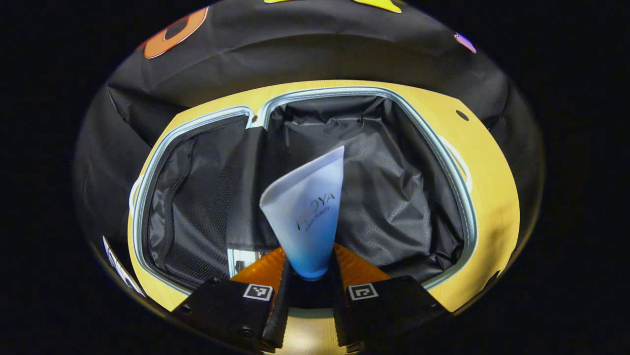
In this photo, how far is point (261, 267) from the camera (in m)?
0.089

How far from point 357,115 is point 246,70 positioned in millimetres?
334

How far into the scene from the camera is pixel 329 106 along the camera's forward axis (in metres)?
0.235

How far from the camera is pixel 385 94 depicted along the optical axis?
0.212 m

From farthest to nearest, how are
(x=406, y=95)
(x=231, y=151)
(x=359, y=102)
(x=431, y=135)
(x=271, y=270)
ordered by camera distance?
1. (x=406, y=95)
2. (x=359, y=102)
3. (x=231, y=151)
4. (x=431, y=135)
5. (x=271, y=270)

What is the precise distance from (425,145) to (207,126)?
34.4cm

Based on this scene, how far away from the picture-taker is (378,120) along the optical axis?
254mm

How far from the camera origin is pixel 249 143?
0.168 m

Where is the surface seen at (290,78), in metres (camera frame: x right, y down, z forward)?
(-0.067, -0.318, 0.347)

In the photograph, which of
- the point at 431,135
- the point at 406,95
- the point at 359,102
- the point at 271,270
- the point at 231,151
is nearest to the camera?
the point at 271,270

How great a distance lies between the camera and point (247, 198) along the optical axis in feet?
0.432

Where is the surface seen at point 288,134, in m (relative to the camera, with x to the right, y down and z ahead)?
(-0.043, -0.085, 0.251)

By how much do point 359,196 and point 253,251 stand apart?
14.7cm

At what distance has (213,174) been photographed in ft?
0.598

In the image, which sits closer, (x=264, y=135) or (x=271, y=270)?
(x=271, y=270)

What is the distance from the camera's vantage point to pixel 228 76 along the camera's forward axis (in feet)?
0.968

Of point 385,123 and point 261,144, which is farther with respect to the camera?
point 385,123

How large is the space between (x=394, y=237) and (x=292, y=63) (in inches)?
18.58

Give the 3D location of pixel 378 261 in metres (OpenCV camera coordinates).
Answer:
(0.077, 0.112, 0.152)

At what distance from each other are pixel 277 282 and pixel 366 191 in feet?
0.538

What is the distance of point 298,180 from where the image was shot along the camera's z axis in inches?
2.88

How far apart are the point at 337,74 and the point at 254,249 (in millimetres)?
475

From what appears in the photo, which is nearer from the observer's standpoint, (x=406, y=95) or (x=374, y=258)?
(x=374, y=258)
